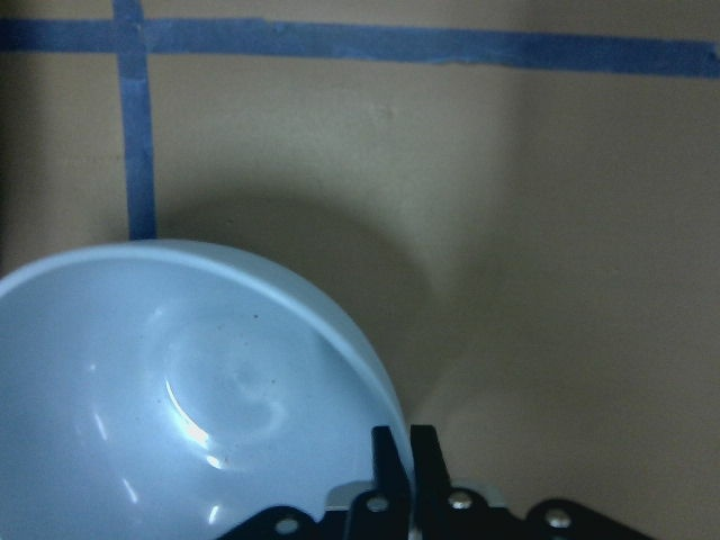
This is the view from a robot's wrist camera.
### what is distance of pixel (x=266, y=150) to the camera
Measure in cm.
~17.4cm.

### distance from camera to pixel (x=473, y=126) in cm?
~16.5cm.

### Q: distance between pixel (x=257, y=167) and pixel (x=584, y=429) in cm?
~14.9cm.

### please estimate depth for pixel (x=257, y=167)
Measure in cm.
~17.5cm.

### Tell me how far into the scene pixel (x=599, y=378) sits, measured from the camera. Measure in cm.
~18.4cm.

